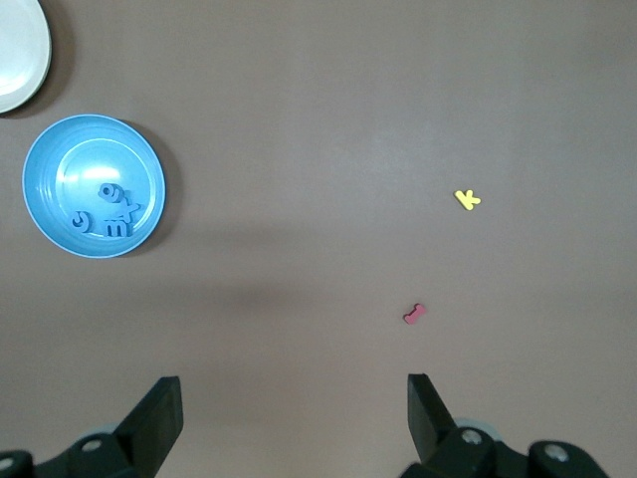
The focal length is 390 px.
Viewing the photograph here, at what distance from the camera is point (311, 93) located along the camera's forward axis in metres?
0.539

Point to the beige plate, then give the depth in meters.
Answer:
[18,55], 0.530 meters

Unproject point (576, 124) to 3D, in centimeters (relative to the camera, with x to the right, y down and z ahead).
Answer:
(36.4, -16.4, 54.1)

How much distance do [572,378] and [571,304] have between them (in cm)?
11.8

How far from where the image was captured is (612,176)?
54.9cm

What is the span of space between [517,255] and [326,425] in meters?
0.387

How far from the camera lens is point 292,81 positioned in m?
0.537

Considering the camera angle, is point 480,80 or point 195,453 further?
point 195,453

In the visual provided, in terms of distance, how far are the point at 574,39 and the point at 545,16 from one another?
0.169 feet

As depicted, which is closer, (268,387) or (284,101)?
(284,101)

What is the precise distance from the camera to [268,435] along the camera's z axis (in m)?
0.598

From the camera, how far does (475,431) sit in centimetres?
10.5

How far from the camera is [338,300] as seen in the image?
572 millimetres

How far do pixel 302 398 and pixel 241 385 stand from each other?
0.095m

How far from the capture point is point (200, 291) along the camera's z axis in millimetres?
572

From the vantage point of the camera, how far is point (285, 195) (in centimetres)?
55.5

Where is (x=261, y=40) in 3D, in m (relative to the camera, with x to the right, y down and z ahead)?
(-0.082, -0.278, 0.531)

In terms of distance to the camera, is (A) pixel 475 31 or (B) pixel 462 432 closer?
(B) pixel 462 432
